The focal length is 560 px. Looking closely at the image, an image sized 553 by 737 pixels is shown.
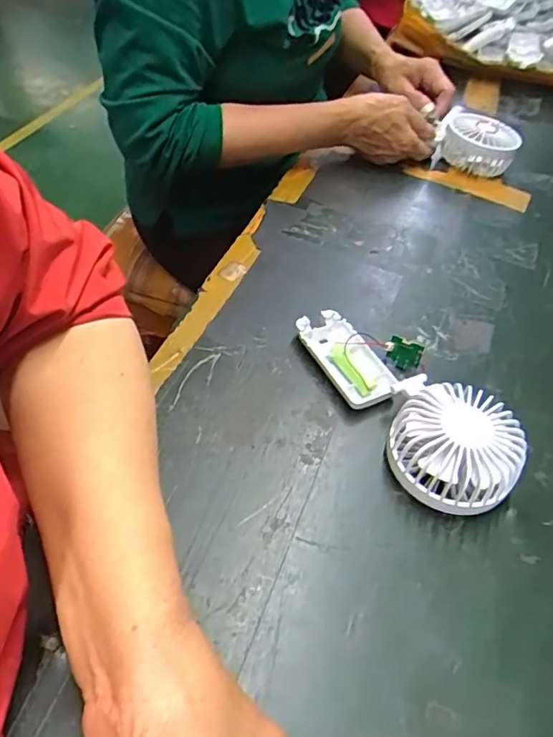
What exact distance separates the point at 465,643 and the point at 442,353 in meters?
0.23

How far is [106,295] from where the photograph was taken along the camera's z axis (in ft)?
0.99

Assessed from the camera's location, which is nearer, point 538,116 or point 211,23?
point 211,23

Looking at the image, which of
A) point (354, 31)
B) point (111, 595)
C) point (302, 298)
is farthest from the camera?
point (354, 31)

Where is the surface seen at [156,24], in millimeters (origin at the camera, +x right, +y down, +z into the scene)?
(-111, -319, 518)

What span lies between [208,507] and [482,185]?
49.6cm

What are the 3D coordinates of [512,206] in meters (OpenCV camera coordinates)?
(0.259, -0.178, 0.614)

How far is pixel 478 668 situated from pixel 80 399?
10.33 inches

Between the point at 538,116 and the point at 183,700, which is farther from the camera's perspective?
the point at 538,116

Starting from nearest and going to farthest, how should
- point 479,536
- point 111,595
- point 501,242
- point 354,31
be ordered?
point 111,595 → point 479,536 → point 501,242 → point 354,31

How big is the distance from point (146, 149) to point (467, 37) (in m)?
0.53

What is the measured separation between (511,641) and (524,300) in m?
0.31

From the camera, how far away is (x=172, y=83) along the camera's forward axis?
0.54 m

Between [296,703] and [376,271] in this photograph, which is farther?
[376,271]

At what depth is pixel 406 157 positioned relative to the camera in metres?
0.64

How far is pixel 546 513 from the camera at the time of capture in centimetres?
38.0

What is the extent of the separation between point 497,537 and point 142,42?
1.691 feet

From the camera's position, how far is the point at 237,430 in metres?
0.40

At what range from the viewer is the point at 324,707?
291 mm

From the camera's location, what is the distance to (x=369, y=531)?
360 millimetres

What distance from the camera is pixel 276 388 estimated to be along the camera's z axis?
1.405 feet

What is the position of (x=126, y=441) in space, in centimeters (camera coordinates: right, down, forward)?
(-7.4, 3.6, 27.7)

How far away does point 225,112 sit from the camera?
58.6 centimetres
